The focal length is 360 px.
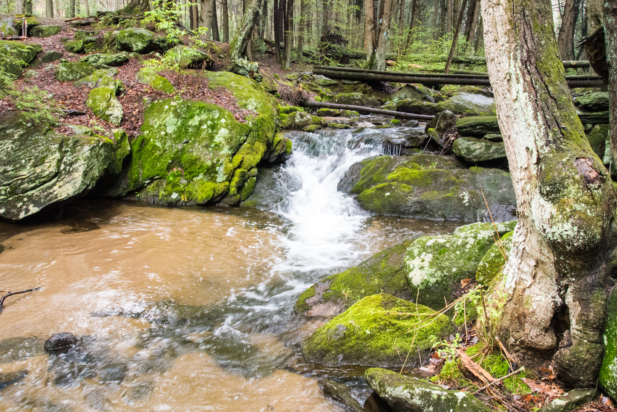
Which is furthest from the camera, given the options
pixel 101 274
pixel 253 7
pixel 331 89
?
pixel 331 89

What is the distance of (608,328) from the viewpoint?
262 cm

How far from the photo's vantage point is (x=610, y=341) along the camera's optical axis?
8.45 feet

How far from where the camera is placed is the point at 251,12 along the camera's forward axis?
1279 centimetres

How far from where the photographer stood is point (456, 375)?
323 cm

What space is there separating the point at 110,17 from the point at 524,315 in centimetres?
1647

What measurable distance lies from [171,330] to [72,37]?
1272 centimetres

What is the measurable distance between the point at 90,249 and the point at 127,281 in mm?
1353

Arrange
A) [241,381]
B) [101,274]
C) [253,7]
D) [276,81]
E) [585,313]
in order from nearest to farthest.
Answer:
[585,313] < [241,381] < [101,274] < [253,7] < [276,81]

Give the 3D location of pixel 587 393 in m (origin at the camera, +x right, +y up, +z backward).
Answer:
(1.89, -1.27, -2.60)

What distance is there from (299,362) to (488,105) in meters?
12.0

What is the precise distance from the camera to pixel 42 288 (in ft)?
15.6

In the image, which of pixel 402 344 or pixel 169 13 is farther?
pixel 169 13

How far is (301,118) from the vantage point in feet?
42.6

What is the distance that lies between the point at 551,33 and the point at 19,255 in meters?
7.29

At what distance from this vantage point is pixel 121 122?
892cm

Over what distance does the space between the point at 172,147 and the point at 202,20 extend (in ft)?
33.6

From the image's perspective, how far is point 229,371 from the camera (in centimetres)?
370

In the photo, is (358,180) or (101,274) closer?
(101,274)

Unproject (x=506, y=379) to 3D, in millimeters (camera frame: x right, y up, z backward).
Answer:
(1574, -1379, -3012)

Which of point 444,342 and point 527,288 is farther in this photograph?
point 444,342

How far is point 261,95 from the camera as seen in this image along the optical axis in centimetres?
1155

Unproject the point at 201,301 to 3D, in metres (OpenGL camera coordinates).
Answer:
(-1.50, -1.34, -5.05)
